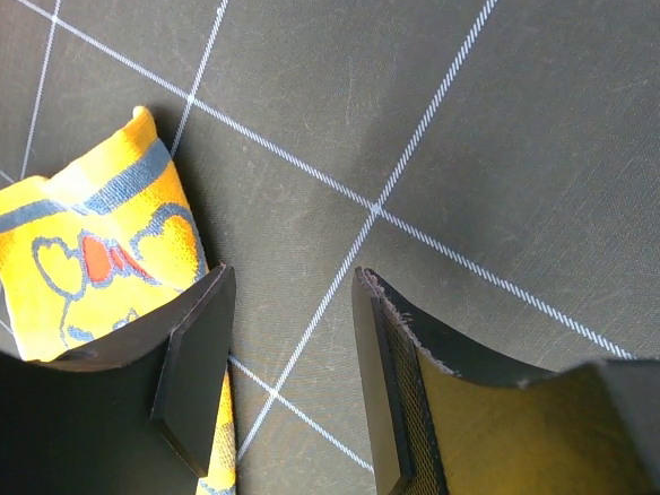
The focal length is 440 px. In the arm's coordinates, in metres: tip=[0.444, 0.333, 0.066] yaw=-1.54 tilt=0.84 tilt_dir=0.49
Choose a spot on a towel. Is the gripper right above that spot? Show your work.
Towel: pixel (84, 245)
Where the gripper would land: (341, 251)
Error right in the picture ≈ -0.159 m
Error up in the picture ≈ -0.012 m
Picture right, in the arm's axes = (cos(yaw), sin(yaw)) = (cos(-1.54), sin(-1.54)) = (0.031, -1.000)
Picture up, in the arm's axes = (-sin(yaw), cos(yaw)) = (1.000, 0.031)
Move = error right × picture right + error up × picture up = -0.159 × (0.031, -1.000) + (-0.012) × (1.000, 0.031) = (-0.017, 0.159) m
New position = tip + move = (0.444, 0.333) + (-0.017, 0.159) = (0.427, 0.492) m
Distance to move = √((-0.017)² + 0.159²) = 0.160 m
Lined up (within 0.02 m)? 0.160 ≥ 0.02, so no
